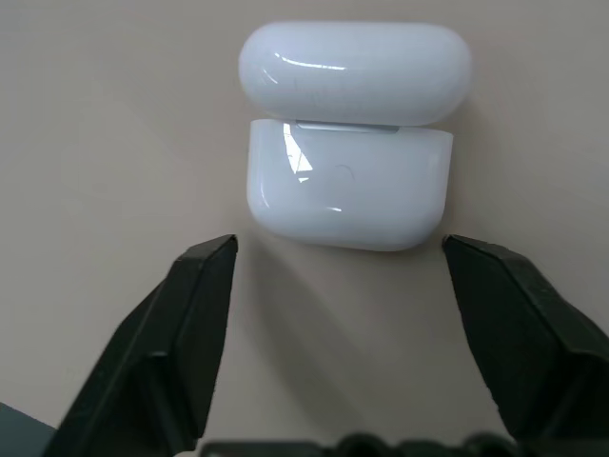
Input: the white case how wide
In cm, please. Round it. Leave out the unit.
Output: 5
Input: The white case — depth (cm)? Round it. Leave out the unit.
Output: 9
